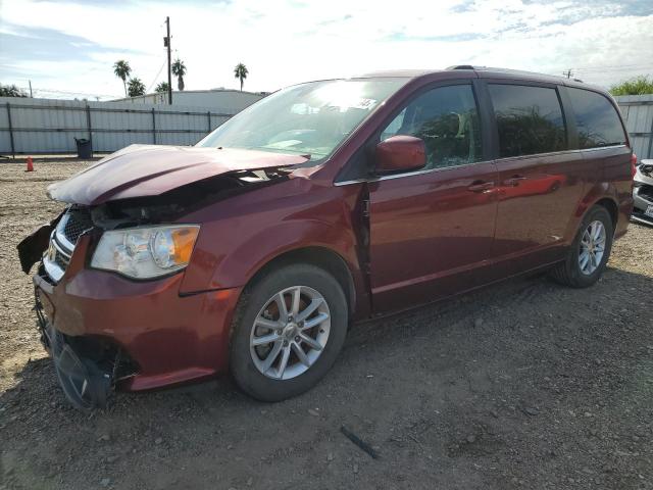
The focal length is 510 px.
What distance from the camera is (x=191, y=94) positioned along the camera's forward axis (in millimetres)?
41469

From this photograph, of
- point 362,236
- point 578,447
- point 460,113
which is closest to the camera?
point 578,447

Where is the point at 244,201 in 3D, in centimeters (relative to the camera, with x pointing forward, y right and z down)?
(260, -42, -22)

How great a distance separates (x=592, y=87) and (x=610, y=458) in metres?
3.78

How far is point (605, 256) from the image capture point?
5168 millimetres

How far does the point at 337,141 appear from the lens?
3115 mm

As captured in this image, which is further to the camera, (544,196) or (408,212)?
(544,196)

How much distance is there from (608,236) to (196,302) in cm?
438

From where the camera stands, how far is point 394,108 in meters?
3.20

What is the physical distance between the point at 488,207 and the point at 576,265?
1.74m

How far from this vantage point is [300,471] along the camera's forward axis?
2377mm

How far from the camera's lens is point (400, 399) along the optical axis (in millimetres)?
2984

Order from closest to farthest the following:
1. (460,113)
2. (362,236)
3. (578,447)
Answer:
(578,447)
(362,236)
(460,113)

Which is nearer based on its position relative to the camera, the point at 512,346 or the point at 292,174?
the point at 292,174

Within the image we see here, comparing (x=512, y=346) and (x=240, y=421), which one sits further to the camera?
(x=512, y=346)

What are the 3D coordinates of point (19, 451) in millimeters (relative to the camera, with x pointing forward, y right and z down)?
(2449, -1463, 986)

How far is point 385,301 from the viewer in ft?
10.7

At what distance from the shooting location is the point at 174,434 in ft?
8.59

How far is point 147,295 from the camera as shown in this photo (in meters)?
2.35

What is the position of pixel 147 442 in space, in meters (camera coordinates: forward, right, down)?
(2.55, -0.89, 0.98)

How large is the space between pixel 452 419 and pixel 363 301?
838 mm

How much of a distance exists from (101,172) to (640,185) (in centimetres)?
805

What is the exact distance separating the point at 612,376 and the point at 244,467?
95.3 inches
